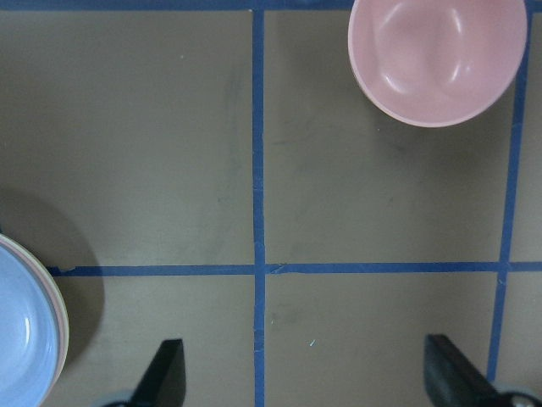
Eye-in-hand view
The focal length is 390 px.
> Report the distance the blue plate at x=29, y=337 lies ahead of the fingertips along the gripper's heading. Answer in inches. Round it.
8 inches
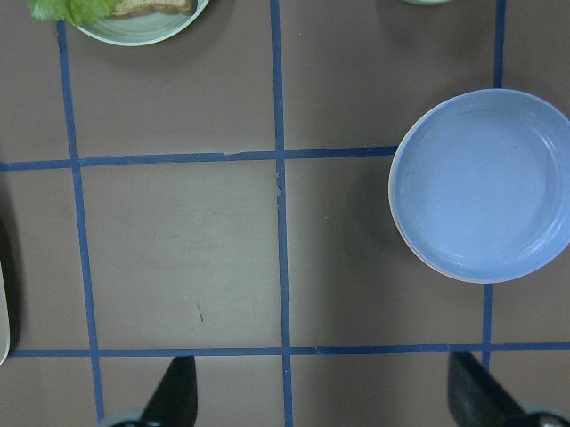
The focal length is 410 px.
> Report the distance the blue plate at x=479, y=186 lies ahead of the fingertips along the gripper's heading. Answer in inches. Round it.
12 inches
